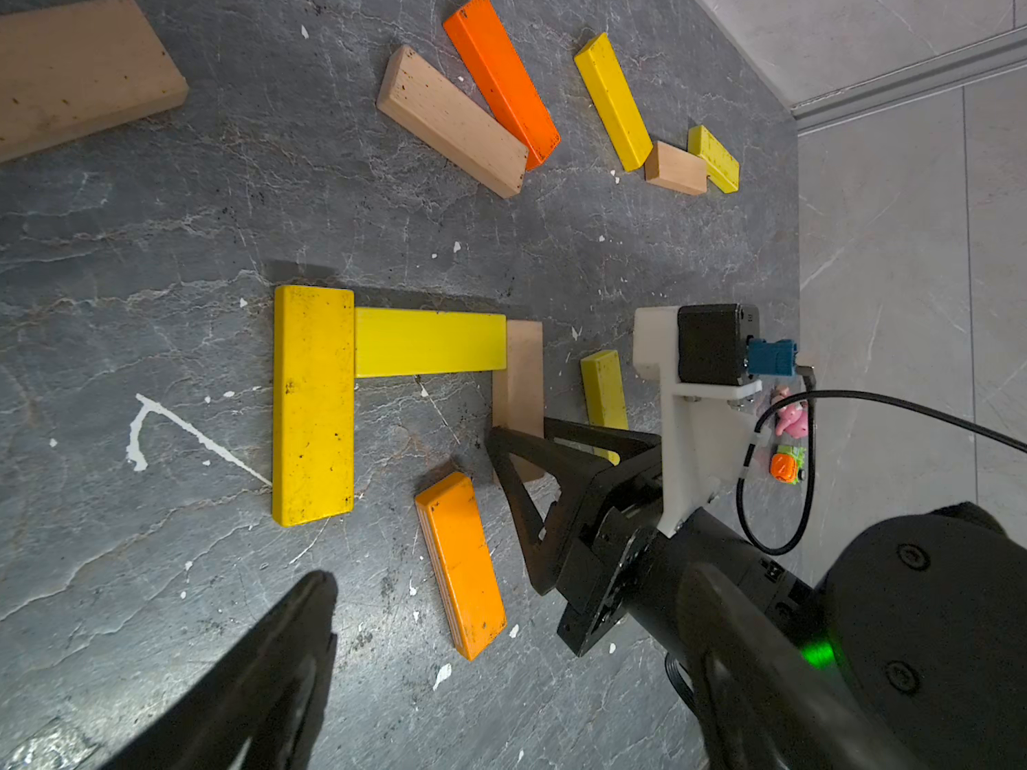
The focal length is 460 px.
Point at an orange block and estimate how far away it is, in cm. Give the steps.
Location: (462, 562)
Opposite edges: (439, 480), (483, 649)
Size in the image = sqrt((483 - 439)^2 + (649 - 480)^2) = 175 px
Actual size: about 9.0 cm
Depth = focal length * actual size / size in the image = 460 * 9.0 / 175 = 23.7 cm
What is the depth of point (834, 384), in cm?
69.4
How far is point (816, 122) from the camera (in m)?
0.71
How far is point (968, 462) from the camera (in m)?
0.59
